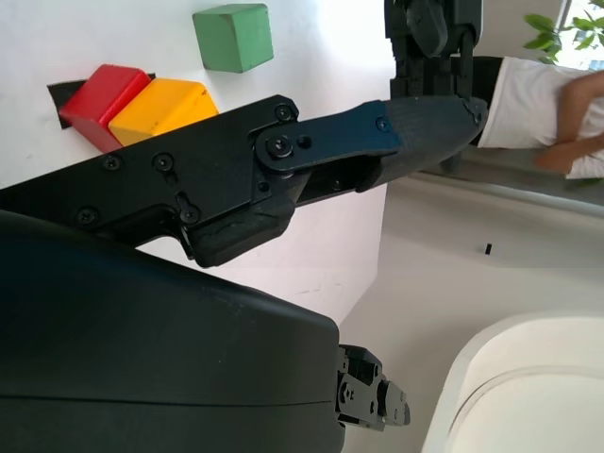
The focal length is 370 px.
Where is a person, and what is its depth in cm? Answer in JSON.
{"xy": [557, 117], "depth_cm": 132.1}
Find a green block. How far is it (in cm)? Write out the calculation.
Pixel: (233, 36)
Edge pixels: (198, 43), (270, 33)
Size in pixels = √((270 − 198)² + (43 − 33)²) = 73 px
Actual size ≈ 6.6 cm
Distance from the camera = focal length × actual size ÷ size in pixels = 370 × 6.6 ÷ 73 = 33.5 cm
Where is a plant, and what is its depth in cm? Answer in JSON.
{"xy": [538, 22], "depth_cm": 185.5}
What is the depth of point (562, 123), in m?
1.31
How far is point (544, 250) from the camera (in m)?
1.47
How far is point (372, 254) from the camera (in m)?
0.92
